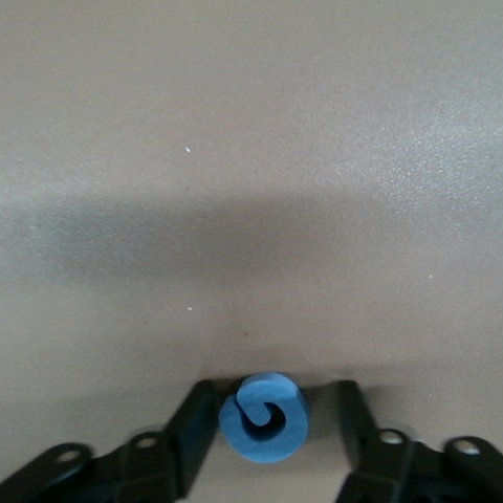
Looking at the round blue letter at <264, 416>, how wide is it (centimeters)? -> Close to 3.1 centimeters.
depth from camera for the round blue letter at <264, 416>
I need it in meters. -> 0.147 meters.
